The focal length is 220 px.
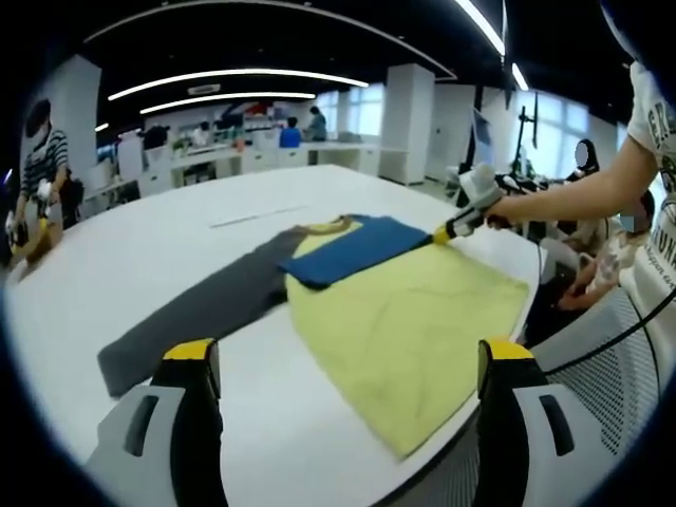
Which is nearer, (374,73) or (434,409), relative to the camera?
(434,409)

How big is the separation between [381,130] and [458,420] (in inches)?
194.38

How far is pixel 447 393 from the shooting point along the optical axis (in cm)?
17.3

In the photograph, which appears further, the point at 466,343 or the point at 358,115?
the point at 358,115

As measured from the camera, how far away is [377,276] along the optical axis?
1.125 ft

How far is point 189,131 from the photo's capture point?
4.24 metres

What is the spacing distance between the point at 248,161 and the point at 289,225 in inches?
80.11

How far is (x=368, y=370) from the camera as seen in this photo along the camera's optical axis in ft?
0.66

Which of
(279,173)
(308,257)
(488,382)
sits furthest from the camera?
(279,173)

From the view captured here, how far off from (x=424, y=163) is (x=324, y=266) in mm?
4694

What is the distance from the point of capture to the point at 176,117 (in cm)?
386.0

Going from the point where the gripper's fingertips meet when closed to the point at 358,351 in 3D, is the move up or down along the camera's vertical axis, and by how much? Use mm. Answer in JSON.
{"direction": "down", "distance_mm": 58}

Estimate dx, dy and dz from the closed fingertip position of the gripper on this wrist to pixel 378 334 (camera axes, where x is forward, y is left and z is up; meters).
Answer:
(0.119, -0.039, -0.047)

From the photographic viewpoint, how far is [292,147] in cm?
246.4

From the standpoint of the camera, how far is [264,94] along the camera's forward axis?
4787mm

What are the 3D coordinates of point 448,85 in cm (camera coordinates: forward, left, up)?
(363.3, -225.6, 365.5)

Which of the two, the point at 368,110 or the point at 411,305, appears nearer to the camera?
the point at 411,305

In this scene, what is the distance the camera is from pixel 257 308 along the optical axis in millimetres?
261

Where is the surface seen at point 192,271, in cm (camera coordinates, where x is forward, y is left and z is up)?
(31.2, 26.0, -3.9)

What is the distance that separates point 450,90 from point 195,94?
6.32 metres

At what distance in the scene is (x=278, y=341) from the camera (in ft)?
0.74

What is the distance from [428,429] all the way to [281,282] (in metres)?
0.26

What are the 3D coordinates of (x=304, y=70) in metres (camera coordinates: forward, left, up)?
(4.053, 1.016, 4.284)

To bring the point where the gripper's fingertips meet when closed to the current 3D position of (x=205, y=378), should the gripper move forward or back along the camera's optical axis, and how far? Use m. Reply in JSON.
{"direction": "back", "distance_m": 0.059}

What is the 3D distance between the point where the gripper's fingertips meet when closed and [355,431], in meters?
0.11

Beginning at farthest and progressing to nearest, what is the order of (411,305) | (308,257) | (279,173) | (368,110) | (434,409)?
1. (368,110)
2. (279,173)
3. (308,257)
4. (411,305)
5. (434,409)

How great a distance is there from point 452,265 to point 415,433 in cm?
30.6
